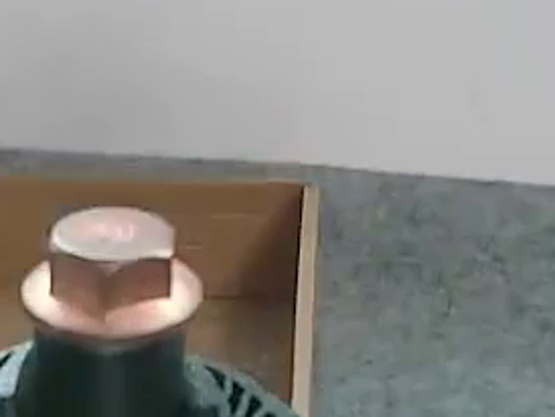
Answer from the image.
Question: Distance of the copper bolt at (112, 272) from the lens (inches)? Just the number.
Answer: 3.9

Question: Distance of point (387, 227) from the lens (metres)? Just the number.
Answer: 0.436

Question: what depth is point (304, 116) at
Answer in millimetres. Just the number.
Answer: 452

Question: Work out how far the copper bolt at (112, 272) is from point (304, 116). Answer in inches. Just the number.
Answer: 14.1

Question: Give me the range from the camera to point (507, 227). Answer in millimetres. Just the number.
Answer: 434

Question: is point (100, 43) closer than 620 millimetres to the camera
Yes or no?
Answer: yes

